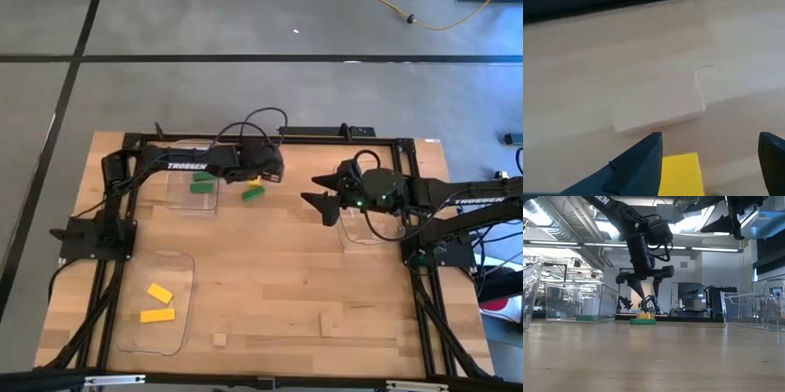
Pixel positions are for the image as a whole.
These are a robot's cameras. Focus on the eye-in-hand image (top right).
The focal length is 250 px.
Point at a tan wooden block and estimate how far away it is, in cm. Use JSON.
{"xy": [659, 104], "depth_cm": 16.7}
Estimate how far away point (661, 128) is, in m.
0.187
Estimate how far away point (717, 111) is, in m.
0.197
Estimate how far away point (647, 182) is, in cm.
8.0
